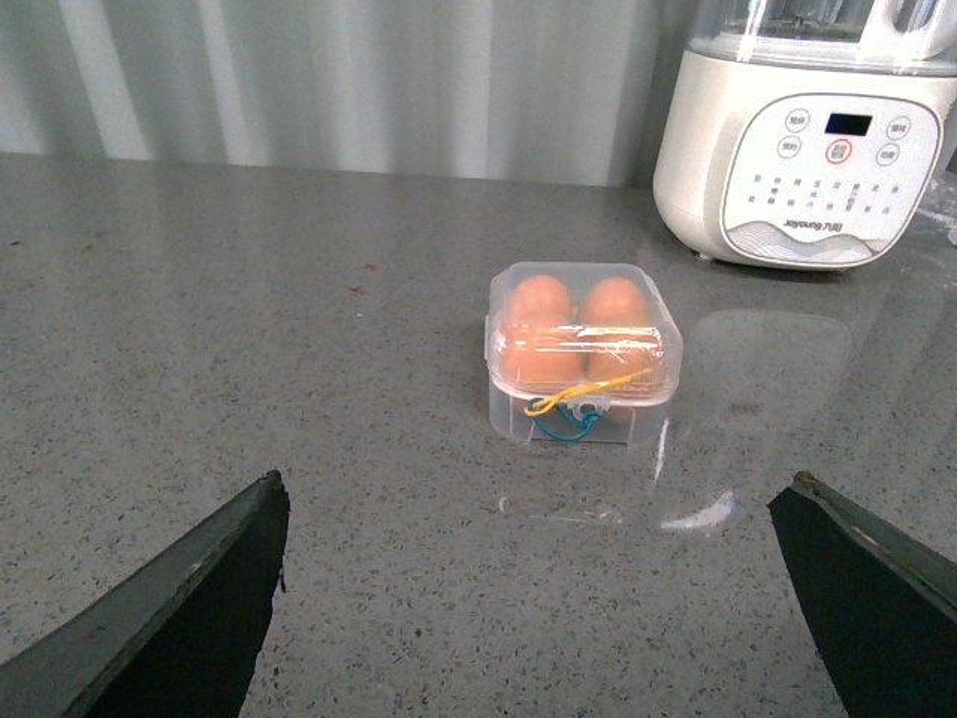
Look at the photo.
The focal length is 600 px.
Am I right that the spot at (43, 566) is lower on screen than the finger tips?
yes
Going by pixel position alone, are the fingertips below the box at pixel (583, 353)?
yes
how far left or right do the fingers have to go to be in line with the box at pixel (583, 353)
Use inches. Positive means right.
1.8
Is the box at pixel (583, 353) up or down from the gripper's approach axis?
down
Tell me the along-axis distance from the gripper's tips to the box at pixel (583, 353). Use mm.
187
